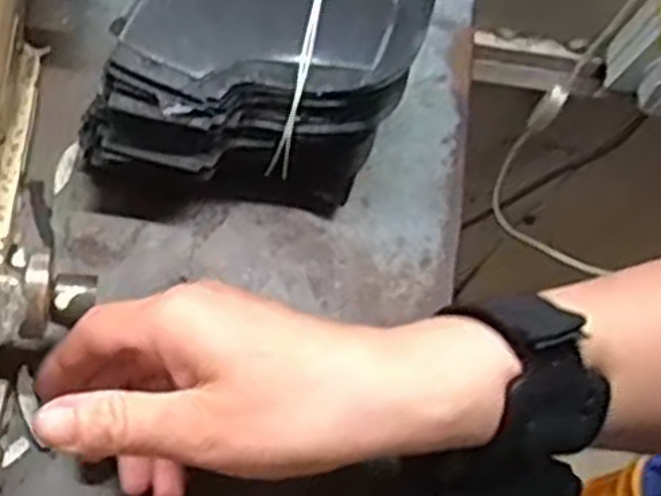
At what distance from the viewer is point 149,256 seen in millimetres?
393

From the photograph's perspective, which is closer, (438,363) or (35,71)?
(438,363)

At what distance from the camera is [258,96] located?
0.38 meters

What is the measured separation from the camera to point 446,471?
1.073ft

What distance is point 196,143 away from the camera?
1.247ft

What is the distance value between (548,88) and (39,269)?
0.64 meters

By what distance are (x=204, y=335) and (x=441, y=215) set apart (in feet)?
0.63

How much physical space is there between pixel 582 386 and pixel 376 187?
16.8 cm

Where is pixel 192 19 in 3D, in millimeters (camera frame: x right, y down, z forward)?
(-59, -96, 373)

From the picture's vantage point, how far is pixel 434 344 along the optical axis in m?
0.29

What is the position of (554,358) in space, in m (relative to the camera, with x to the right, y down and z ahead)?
(0.064, 0.034, 0.294)

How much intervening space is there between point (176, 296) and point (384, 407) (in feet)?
0.24

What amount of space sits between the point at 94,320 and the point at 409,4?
0.20m

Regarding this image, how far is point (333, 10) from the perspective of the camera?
39.5 cm

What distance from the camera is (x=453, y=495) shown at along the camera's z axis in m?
0.33

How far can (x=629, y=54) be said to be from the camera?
0.81 meters

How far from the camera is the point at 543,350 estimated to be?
291 millimetres

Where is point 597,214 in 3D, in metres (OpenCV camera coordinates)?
(0.268, -0.032, 1.048)
